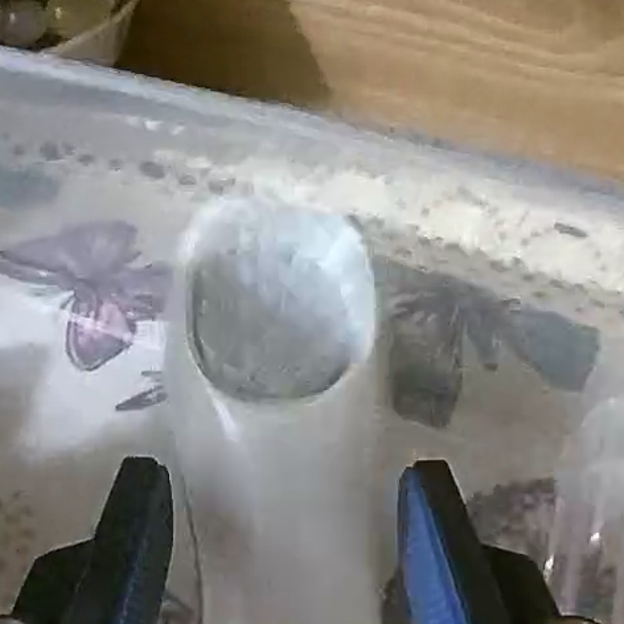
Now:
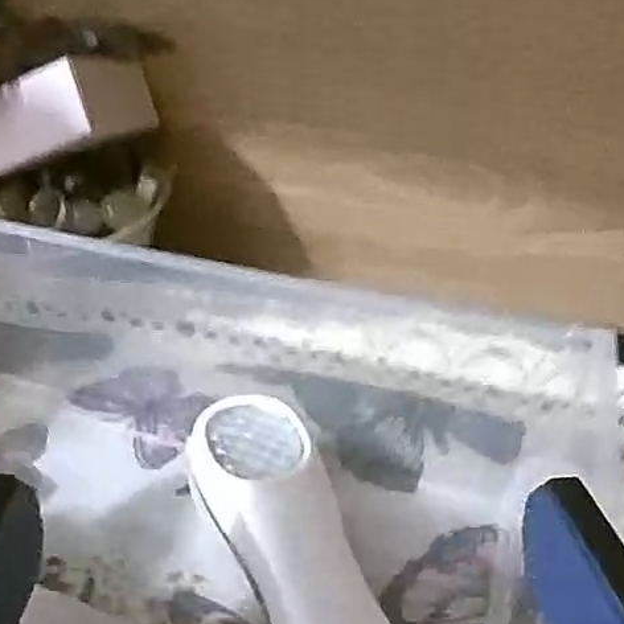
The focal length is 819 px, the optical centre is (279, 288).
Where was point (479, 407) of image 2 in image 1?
[539, 304]
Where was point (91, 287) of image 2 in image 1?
[27, 114]
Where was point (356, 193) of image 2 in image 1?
[391, 4]
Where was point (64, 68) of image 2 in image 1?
out of view
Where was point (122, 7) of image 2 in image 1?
out of view
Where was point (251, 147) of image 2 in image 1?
out of view
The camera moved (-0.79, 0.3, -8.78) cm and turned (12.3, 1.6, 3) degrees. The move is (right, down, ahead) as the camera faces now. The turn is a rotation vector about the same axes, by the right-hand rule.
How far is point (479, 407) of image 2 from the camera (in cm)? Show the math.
Same point in image 1: (539, 304)
Lens distortion: too large to triangulate
Depth ~ 30.9 cm
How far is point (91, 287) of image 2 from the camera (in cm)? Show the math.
Same point in image 1: (27, 114)
Lens distortion: too large to triangulate
Depth ~ 30.2 cm
